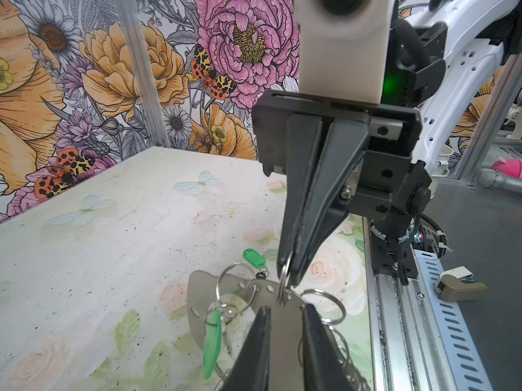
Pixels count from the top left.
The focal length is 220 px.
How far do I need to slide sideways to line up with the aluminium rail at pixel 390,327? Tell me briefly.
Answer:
Looks like 14 centimeters to the right.
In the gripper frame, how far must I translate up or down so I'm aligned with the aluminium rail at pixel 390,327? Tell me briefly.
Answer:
Estimate: 21 centimeters down.
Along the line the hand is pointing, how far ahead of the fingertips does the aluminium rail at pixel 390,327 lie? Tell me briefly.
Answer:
The aluminium rail at pixel 390,327: 13 centimeters.
